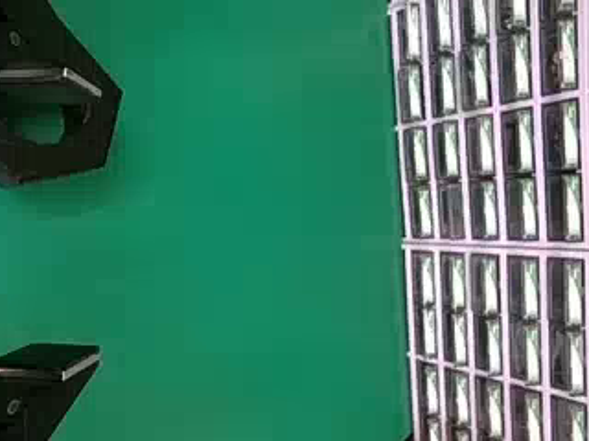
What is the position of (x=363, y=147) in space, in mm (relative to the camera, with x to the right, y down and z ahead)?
(90, -95, 526)

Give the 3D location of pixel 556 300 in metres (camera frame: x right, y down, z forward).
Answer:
(0.295, 0.090, 0.453)

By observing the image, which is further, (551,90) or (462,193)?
(462,193)

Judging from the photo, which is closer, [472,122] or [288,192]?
[288,192]

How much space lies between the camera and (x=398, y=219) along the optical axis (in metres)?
0.574

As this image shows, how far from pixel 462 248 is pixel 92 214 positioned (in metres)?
0.431

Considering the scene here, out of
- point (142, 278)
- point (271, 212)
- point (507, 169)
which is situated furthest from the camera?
point (507, 169)

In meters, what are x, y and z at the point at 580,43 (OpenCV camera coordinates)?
(0.294, -0.183, 0.416)

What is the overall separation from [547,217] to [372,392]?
0.309 meters

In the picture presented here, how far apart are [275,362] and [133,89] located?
12.24 inches

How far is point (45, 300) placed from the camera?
29.4 centimetres

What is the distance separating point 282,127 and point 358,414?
38.0 centimetres

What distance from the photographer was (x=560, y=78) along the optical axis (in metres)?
0.426

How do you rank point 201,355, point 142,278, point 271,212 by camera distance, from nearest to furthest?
1. point 142,278
2. point 201,355
3. point 271,212

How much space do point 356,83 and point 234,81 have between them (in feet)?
0.606

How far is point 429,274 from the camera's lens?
0.549 m

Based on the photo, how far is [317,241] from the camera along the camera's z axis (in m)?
0.475

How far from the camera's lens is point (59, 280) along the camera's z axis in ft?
0.984

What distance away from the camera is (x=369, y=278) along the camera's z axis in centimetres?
53.4

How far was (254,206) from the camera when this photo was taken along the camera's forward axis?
0.419 m

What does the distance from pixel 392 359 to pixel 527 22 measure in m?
0.449

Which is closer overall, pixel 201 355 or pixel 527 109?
pixel 201 355

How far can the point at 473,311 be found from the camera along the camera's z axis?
511mm
